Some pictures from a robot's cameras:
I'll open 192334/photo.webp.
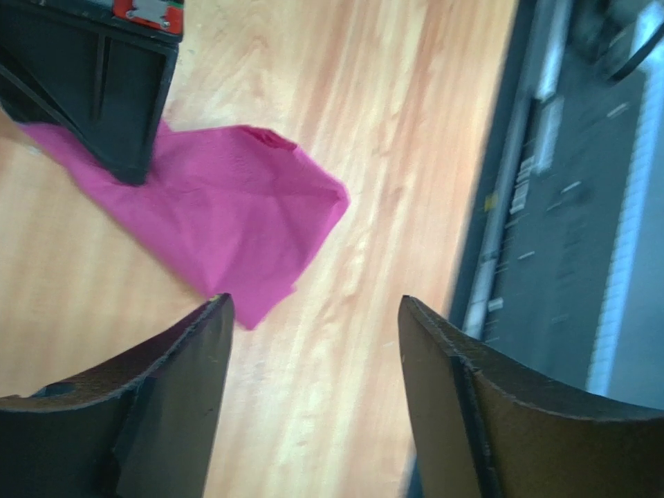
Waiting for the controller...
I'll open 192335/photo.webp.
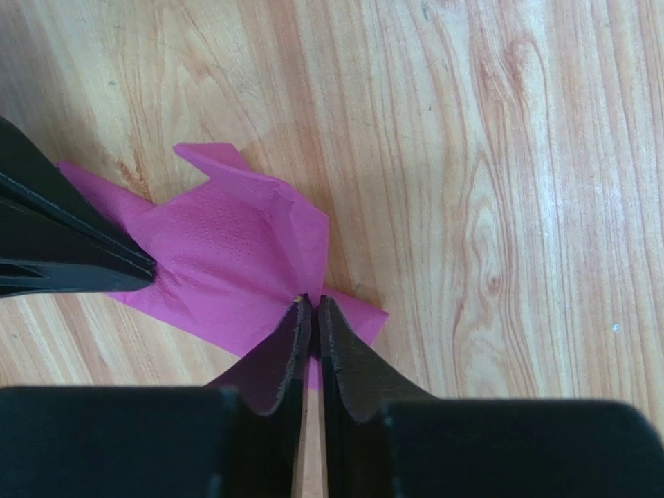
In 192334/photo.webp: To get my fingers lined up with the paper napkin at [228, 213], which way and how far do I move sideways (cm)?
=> 4.5 to the left
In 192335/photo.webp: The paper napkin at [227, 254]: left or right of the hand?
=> left
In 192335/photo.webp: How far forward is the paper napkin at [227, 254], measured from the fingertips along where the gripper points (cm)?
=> 2.5
